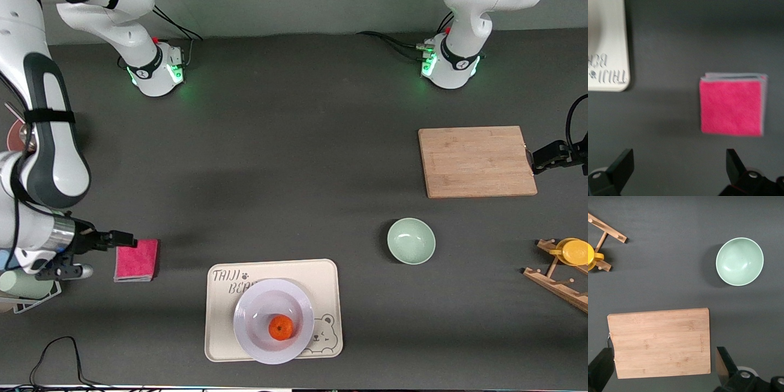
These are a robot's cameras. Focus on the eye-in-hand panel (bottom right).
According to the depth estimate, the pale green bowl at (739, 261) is 0.53 m from the camera.
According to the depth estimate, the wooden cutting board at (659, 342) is 0.59 m from the camera.
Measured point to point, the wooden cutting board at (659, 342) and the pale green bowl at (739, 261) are 0.37 m apart.
